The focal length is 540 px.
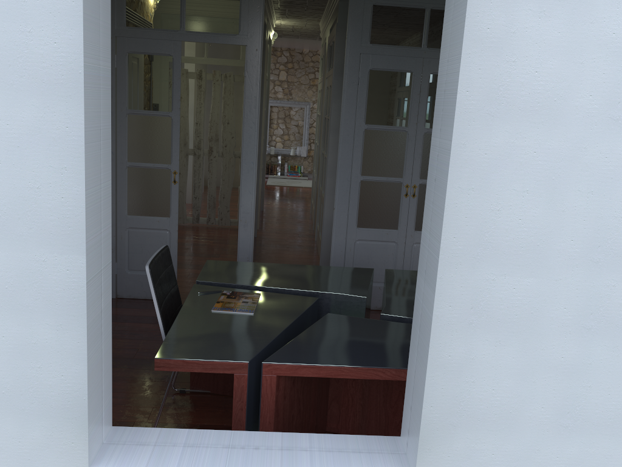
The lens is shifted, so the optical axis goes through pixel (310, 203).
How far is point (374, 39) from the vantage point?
4.35m

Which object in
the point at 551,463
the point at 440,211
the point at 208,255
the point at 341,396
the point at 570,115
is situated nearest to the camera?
the point at 440,211

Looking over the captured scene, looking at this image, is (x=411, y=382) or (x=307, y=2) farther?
(x=307, y=2)

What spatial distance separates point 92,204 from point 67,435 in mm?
831

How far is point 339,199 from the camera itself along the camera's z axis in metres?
4.56

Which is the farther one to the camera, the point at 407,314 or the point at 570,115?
the point at 407,314

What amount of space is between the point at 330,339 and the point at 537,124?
1419 mm

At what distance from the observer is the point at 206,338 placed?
8.15 feet

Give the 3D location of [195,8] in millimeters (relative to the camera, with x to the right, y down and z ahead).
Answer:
(-916, -1539, 4260)

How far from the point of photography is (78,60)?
1535mm

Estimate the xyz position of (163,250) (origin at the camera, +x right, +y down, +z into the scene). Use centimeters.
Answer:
(-81, 26, 296)

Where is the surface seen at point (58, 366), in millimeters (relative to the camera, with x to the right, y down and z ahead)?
(-798, 515, 1701)

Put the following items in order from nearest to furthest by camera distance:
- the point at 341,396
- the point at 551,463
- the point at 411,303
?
the point at 551,463 → the point at 341,396 → the point at 411,303

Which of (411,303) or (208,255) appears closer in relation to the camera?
(411,303)

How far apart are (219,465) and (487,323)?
0.93 m

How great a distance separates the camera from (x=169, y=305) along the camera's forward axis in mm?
2901

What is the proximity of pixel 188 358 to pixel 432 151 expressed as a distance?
4.53 feet

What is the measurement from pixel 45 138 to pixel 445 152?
45.1 inches

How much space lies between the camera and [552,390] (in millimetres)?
1780

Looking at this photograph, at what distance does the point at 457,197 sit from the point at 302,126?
445 inches

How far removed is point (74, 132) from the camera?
157 centimetres

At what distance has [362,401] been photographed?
9.39ft

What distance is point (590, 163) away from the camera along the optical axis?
5.39 ft
